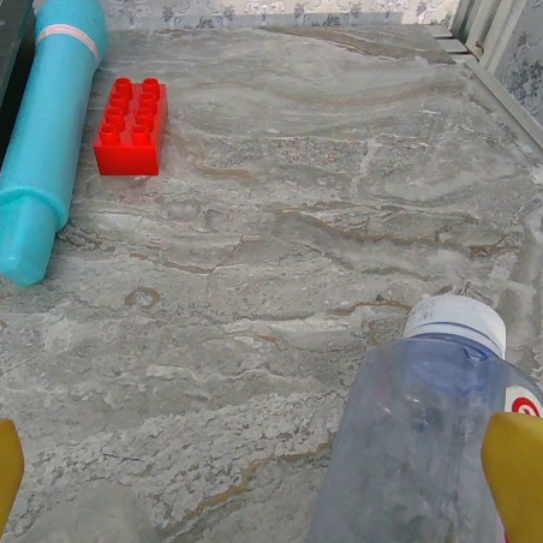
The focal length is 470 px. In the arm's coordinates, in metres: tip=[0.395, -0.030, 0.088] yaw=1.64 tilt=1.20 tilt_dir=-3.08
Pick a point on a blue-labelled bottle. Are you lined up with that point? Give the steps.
Blue-labelled bottle: at (423, 493)
Going straight down, the gripper lands at: (246, 531)
Error right in the picture ≈ 0.046 m
Error up in the picture ≈ 0.002 m
Picture right, in the arm's axes = (cos(yaw), sin(yaw)) = (cos(1.64), sin(1.64)) = (-0.069, 0.998)
Picture up, in the arm's axes = (-sin(yaw), cos(yaw)) = (-0.998, -0.069)
Move = error right × picture right + error up × picture up = 0.046 × (-0.069, 0.998) + 0.002 × (-0.998, -0.069) = (-0.005, 0.046) m
Goal = tip + move = (0.395, -0.030) + (-0.005, 0.046) = (0.390, 0.016) m
Distance to move = √((-0.005)² + 0.046²) = 0.046 m
Lined up (within 0.02 m)? 0.046 ≥ 0.02, so no
